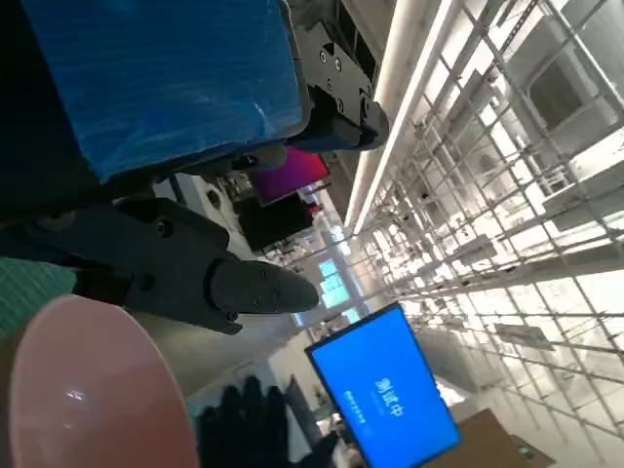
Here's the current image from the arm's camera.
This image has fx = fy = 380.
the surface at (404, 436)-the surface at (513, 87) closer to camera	surface at (404, 436)
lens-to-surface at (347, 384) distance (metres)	1.19
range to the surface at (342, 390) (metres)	1.19
